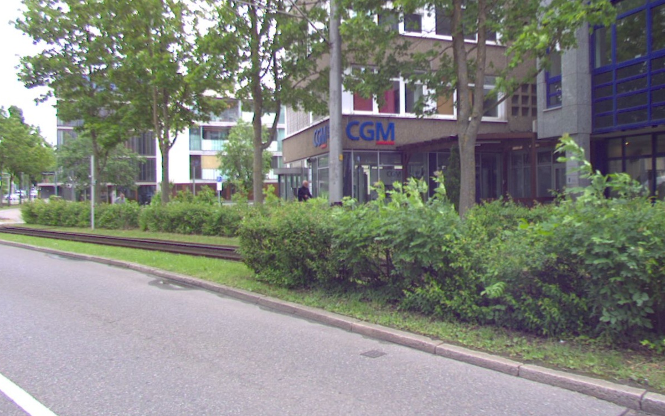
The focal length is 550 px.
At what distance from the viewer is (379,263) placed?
22.7 ft

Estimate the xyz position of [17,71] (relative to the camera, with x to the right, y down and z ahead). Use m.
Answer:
(-13.96, -5.99, 26.43)

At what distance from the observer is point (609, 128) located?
50.8 feet

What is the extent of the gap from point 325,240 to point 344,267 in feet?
1.41

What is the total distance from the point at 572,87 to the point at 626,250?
13209 millimetres

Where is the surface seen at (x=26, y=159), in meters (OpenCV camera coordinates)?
(-33.16, -5.33, 65.00)

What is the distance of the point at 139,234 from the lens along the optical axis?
22563 mm

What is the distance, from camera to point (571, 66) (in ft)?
52.5

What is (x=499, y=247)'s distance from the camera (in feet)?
19.5

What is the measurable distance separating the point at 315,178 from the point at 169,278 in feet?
52.5

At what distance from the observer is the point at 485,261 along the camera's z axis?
5664 mm

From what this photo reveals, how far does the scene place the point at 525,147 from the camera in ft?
60.3

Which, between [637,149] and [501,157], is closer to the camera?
[637,149]

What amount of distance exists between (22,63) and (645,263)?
1182 inches

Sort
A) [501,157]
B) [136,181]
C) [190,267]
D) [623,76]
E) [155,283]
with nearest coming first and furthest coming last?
1. [155,283]
2. [190,267]
3. [623,76]
4. [501,157]
5. [136,181]

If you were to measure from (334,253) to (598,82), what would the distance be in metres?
12.2

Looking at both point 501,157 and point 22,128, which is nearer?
point 501,157

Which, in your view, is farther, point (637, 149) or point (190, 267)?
point (637, 149)

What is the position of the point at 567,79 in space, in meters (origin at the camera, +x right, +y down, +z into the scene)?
(7.28, -3.86, 16.20)

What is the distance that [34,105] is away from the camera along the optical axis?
1171 inches

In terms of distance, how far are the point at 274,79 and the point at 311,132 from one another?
808 centimetres

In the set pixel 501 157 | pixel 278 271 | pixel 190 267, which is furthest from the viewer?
pixel 501 157

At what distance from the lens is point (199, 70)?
21.5 m
